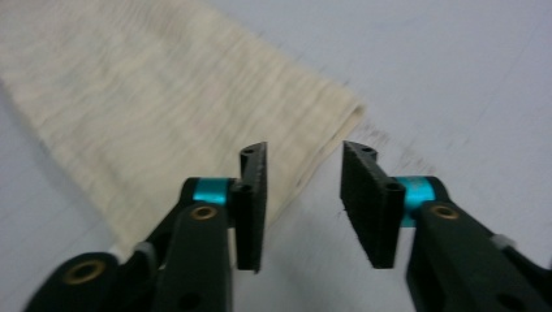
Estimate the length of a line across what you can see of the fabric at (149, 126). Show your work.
True size ≈ 19.9 cm
Opposite edges: (29, 126), (353, 126)
Size in pixels = 353 - 29 = 324 px
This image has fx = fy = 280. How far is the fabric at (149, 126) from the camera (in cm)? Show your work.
Distance = focal length × true size / size in pixels = 280 × 19.9 / 324 = 17.2 cm
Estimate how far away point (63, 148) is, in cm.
16.5
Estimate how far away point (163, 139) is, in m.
0.165
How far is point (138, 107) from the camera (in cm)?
18.0
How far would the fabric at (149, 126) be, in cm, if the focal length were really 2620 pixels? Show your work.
Distance = focal length × true size / size in pixels = 2620 × 19.9 / 324 = 160.9 cm
